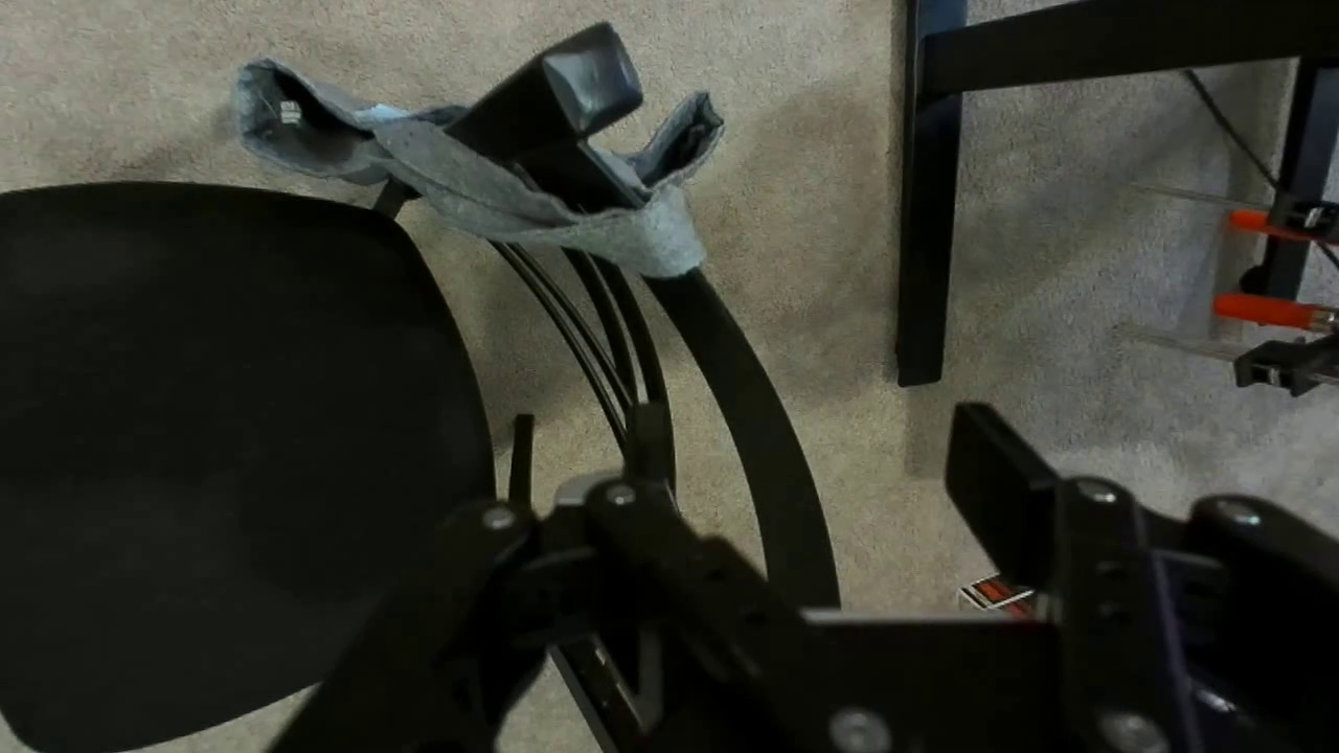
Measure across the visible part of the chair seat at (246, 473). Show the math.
True size ≈ 45.8 cm
Edges: (246, 189), (246, 711)
Size in pixels = 711 - 189 = 522 px
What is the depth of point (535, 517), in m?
0.117
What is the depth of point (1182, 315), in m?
1.471
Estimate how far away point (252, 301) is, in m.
0.587
